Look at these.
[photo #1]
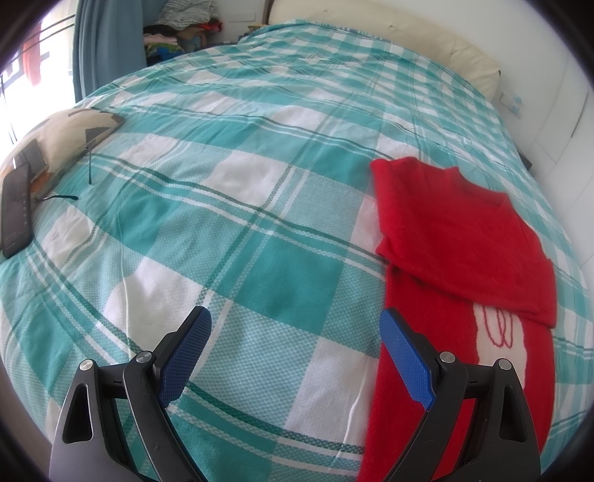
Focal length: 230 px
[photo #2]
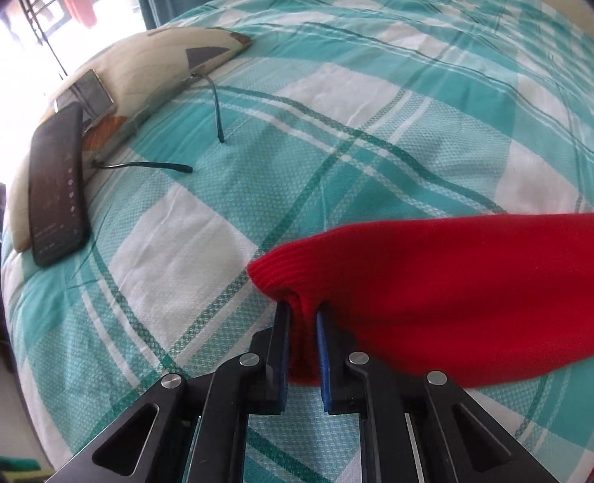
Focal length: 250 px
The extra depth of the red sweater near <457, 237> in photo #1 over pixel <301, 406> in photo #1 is ten centimetres.
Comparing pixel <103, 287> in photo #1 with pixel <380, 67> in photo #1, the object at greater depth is pixel <380, 67> in photo #1.
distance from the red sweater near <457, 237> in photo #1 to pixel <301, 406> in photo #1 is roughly twenty-six centimetres
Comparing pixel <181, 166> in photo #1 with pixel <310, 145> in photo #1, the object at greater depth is pixel <310, 145> in photo #1.
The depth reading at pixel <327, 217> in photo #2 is thirteen centimetres.
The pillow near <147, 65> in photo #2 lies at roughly twenty centimetres from the camera.
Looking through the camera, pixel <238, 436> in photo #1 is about eleven centimetres away.
